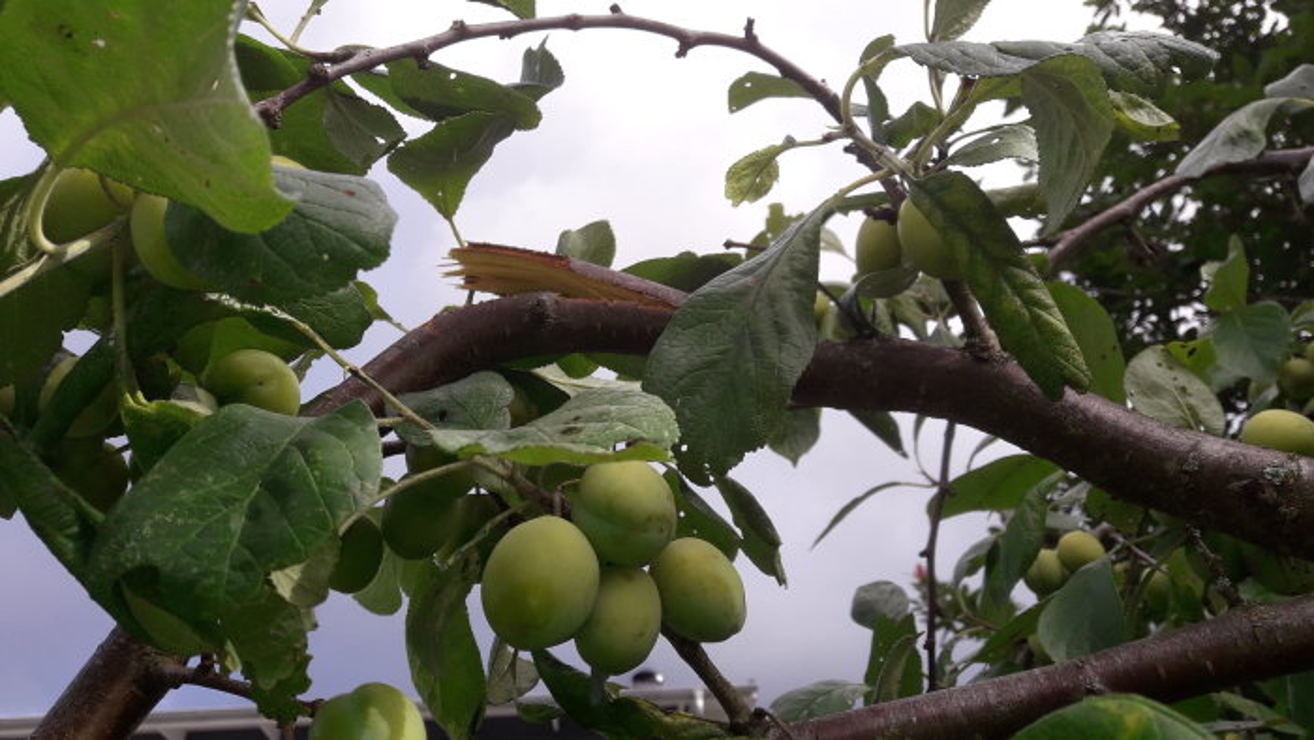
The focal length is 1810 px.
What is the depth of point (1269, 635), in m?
0.631
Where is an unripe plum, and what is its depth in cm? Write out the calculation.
Position in the image: (539, 583)
Edges: (517, 647), (564, 519)
Size in the image = sqrt((564 - 517)^2 + (647 - 519)^2) = 136 px
Physical size ≈ 3.8 cm
Distance from the camera = focal length * physical size / size in the image = 1810 * 3.8 / 136 = 50.6 cm
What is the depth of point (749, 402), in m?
0.561
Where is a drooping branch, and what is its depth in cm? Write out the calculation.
Position in the image: (549, 23)
Edges: (256, 107), (819, 79)
Size in the image = sqrt((819 - 256)^2 + (107 - 79)^2) = 564 px
Physical size ≈ 19.4 cm
Distance from the camera = focal length * physical size / size in the image = 1810 * 19.4 / 564 = 62.3 cm
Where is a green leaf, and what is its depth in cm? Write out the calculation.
Position in the image: (1102, 49)
Edges: (900, 49), (1215, 57)
Size in the image = sqrt((1215 - 900)^2 + (57 - 49)^2) = 315 px
Physical size ≈ 10.9 cm
Distance from the camera = focal length * physical size / size in the image = 1810 * 10.9 / 315 = 62.6 cm
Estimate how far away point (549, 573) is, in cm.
49.9
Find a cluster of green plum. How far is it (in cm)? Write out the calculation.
Position in the image: (611, 575)
Edges: (483, 577), (734, 571)
Size in the image = sqrt((734 - 483)^2 + (577 - 571)^2) = 251 px
Physical size ≈ 7.2 cm
Distance from the camera = focal length * physical size / size in the image = 1810 * 7.2 / 251 = 51.9 cm
